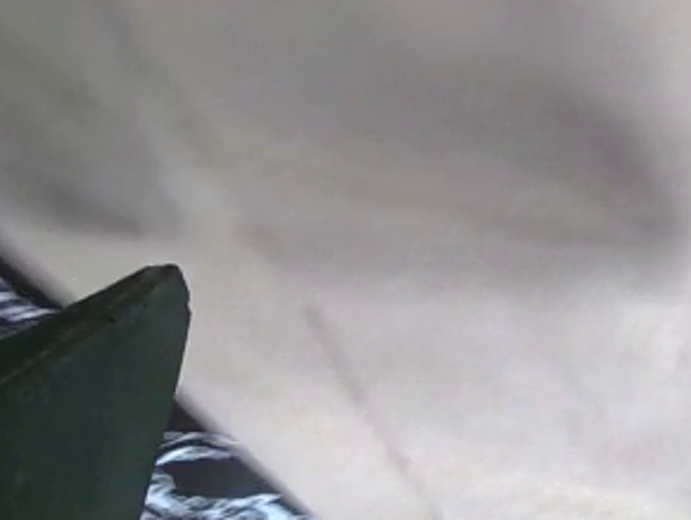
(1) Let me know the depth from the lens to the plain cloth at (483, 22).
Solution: Somewhere near 12.1 centimetres.
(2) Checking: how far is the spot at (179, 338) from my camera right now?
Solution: I'd say 15.4 centimetres.
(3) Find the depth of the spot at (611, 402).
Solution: About 20.9 centimetres.
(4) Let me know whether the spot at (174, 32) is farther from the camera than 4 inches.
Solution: Yes
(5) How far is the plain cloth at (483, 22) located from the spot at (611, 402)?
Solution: 11.7 centimetres
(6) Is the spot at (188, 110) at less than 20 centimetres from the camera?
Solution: Yes
